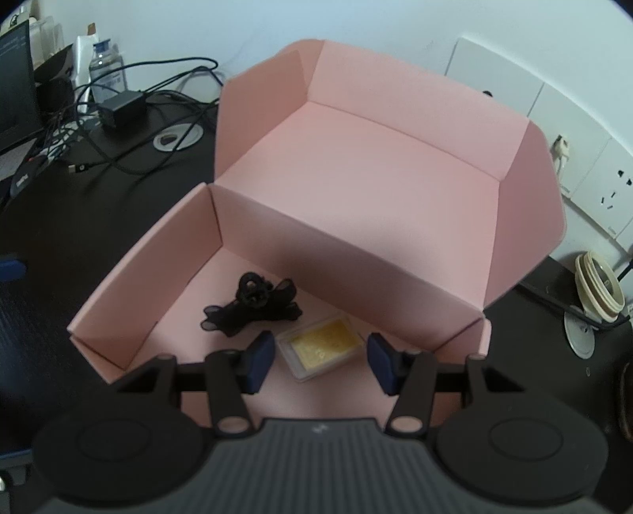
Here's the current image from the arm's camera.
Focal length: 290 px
measured distance the yellow card at <323, 348> to point <426, 406> (millimeters): 109
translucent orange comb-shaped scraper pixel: not in frame
pink cardboard box position in the image: <356, 221>
